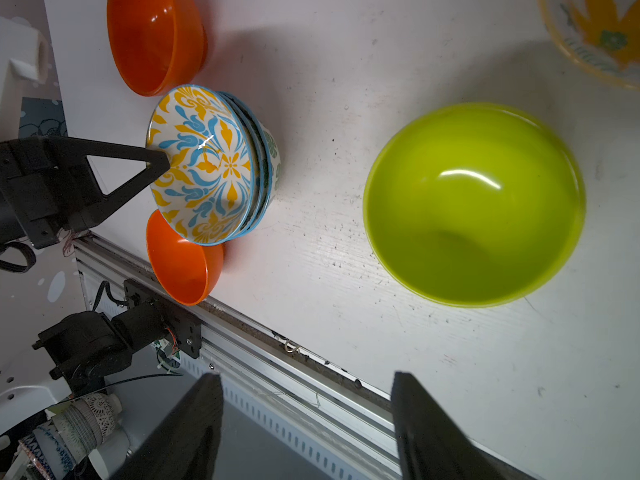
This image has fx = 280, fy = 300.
State the distance between the gripper fingertips and the yellow-floral bowl located at (207, 190).
A: 33.5 cm
B: 52.1 cm
C: 21.5 cm
D: 13.8 cm
Answer:
C
State the distance between the gripper fingertips and the lime green bowl located at (474, 202).
A: 16.8 cm
B: 50.9 cm
C: 29.3 cm
Answer:
A
State the distance between the gripper fingertips and the orange bowl located at (185, 264).
A: 42.8 cm
B: 60.4 cm
C: 30.3 cm
D: 21.5 cm
Answer:
C
